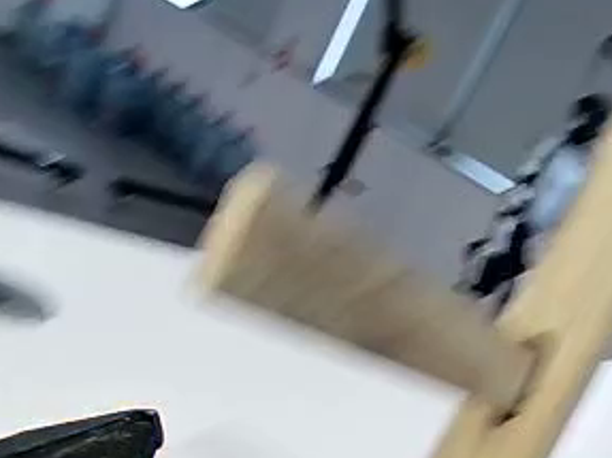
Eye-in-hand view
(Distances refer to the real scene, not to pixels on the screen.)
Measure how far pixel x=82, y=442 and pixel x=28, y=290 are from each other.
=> 14.0in.
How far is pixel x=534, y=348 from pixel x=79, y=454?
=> 6.8in.
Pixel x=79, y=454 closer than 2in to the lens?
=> No.
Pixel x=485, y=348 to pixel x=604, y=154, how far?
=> 3.9in.
